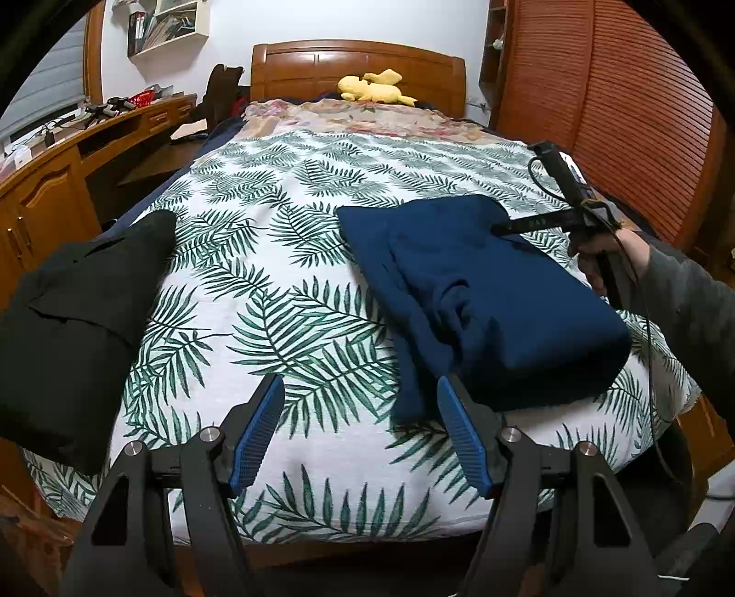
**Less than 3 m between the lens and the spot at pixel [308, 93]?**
Yes

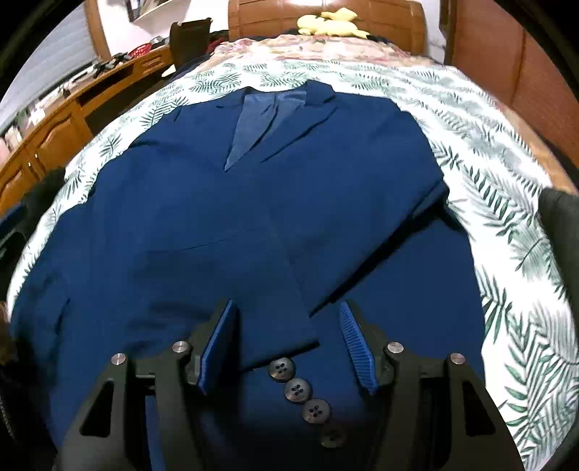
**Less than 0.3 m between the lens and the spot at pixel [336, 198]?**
Yes

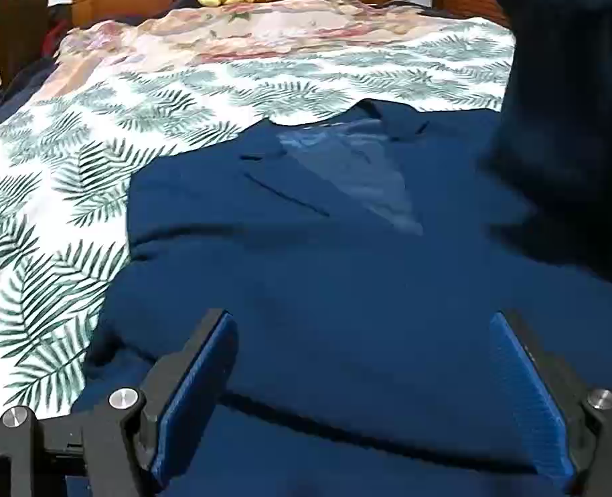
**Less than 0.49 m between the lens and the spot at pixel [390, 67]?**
No

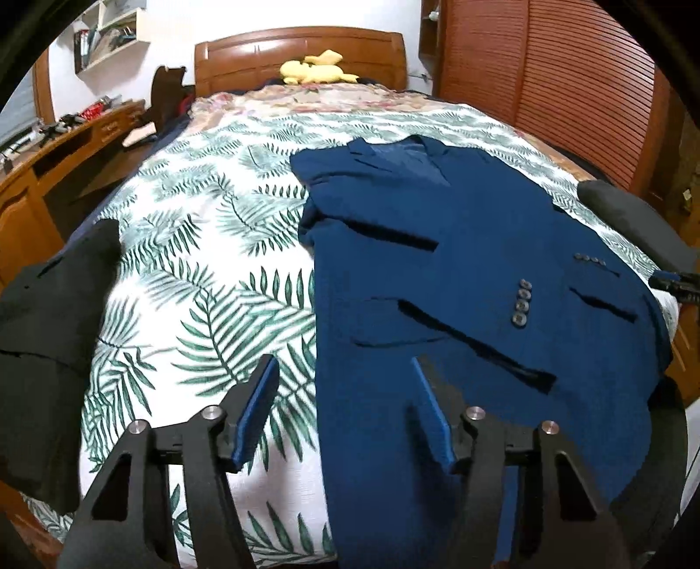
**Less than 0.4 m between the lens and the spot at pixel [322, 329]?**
Yes

